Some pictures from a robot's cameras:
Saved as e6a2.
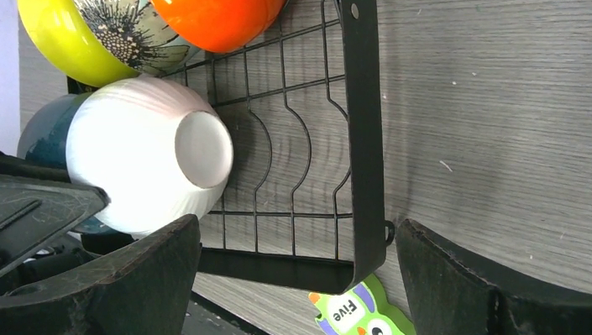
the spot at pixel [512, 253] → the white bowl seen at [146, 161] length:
22.5 cm
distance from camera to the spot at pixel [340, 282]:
21.8 cm
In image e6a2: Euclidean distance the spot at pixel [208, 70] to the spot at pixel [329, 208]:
16.1 cm
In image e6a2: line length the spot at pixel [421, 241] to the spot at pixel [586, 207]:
13.1 cm
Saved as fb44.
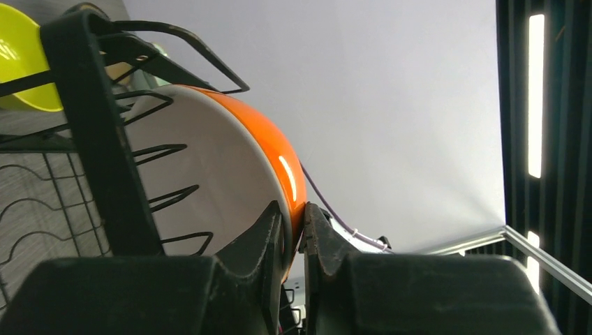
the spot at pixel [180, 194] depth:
17.1 cm
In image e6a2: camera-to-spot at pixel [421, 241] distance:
11.7 cm
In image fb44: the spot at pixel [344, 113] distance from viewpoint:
85.7 cm
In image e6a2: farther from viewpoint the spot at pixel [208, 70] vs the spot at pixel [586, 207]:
the spot at pixel [208, 70]
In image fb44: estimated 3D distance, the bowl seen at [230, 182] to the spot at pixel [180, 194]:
3.0 cm
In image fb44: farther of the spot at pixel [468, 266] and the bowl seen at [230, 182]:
the bowl seen at [230, 182]
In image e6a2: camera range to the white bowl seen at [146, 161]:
22.4 cm
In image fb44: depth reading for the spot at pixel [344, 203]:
93.9 cm
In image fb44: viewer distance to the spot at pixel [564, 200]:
195.2 cm
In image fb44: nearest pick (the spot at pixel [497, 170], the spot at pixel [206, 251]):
the spot at pixel [206, 251]
